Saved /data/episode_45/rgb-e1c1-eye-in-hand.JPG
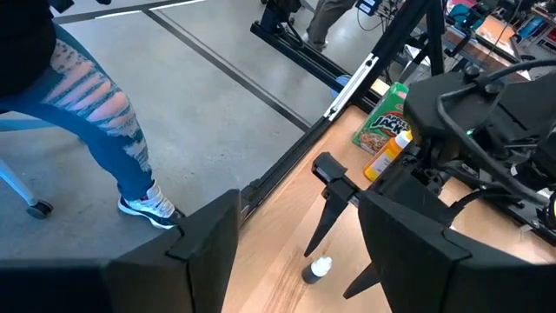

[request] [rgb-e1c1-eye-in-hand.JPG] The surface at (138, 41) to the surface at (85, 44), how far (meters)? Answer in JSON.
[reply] {"value_m": 0.31}
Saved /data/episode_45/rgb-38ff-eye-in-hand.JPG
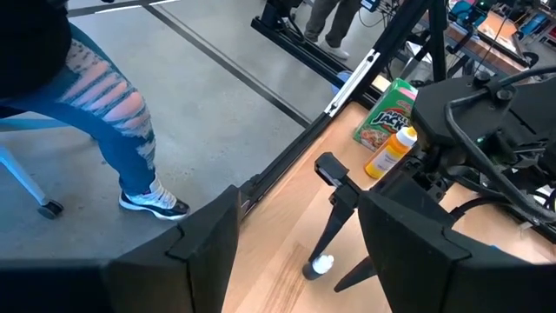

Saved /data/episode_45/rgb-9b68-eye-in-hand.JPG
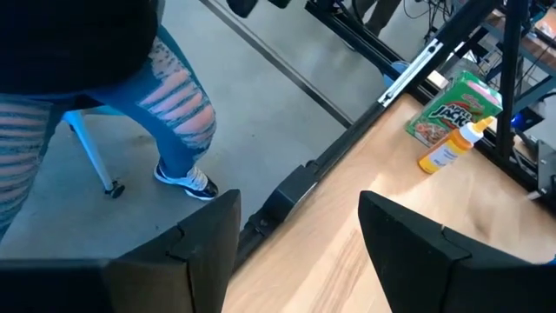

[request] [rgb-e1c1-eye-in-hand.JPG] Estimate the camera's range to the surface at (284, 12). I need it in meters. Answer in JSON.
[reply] {"value_m": 0.60}
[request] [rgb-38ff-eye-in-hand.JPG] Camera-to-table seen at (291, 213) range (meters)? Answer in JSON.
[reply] {"value_m": 0.37}
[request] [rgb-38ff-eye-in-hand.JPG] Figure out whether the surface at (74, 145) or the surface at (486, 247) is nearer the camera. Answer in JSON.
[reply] {"value": "surface at (486, 247)"}
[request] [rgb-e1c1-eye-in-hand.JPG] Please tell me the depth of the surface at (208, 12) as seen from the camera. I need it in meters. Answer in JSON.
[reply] {"value_m": 2.47}
